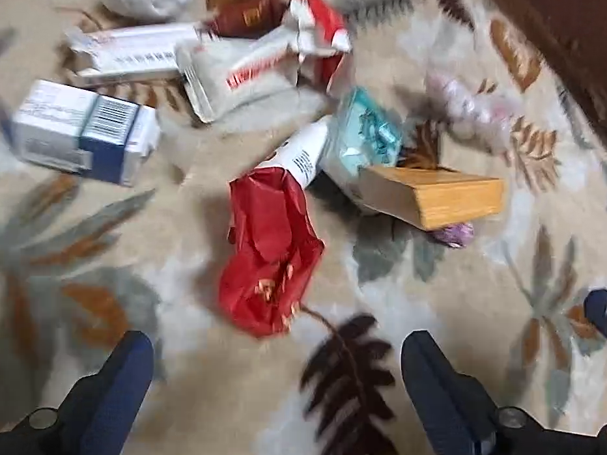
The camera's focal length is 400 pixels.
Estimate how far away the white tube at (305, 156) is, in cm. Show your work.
True span ≈ 2.7 cm
Edge pixels: (289, 138), (317, 170)
Span in pixels = √((317 − 289)² + (170 − 138)²) = 43 px
Distance = focal length × true span ÷ span in pixels = 400 × 2.7 ÷ 43 = 25.1 cm
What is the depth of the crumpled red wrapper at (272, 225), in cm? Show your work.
True span ≈ 4.4 cm
Edge pixels: (230, 221), (314, 230)
Span in pixels = √((314 − 230)² + (230 − 221)²) = 84 px
Distance = focal length × true span ÷ span in pixels = 400 × 4.4 ÷ 84 = 21.0 cm
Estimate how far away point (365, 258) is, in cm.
24.5
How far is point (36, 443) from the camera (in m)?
0.066
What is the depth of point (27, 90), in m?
0.229
